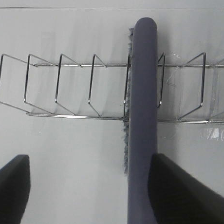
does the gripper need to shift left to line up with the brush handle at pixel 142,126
no
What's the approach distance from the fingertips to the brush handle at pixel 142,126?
13.6 centimeters
